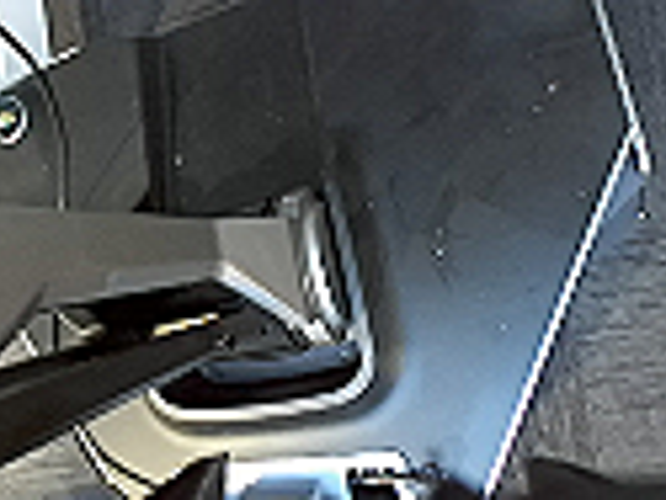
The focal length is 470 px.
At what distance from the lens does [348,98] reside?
419 mm

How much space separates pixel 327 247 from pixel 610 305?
18.06 inches

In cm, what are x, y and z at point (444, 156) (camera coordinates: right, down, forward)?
(9.2, -7.7, 39.2)

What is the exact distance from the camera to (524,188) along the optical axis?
37.4cm

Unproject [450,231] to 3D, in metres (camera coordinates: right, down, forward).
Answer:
(0.095, -0.015, 0.385)

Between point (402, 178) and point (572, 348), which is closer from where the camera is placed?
point (402, 178)

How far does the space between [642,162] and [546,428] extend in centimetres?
41.9

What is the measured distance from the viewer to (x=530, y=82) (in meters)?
0.38

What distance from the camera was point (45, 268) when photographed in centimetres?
14.1

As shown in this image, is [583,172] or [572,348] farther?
[572,348]

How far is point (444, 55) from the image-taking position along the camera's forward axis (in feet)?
1.31

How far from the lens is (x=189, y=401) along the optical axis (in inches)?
16.56

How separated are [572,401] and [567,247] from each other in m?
0.37

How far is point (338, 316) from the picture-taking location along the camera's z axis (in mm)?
344

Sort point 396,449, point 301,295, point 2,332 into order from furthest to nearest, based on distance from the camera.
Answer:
point 396,449
point 301,295
point 2,332

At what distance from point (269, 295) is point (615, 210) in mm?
275

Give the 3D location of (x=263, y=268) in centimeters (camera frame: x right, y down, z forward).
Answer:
(-4.2, 1.1, 27.9)

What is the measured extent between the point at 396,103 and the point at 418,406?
0.26m

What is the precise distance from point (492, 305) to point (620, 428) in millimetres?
399

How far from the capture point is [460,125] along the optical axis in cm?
39.1

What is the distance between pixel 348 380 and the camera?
1.268ft

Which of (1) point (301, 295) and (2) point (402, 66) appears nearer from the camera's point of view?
(1) point (301, 295)

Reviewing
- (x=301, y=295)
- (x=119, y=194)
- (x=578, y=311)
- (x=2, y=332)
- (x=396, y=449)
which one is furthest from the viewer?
(x=578, y=311)
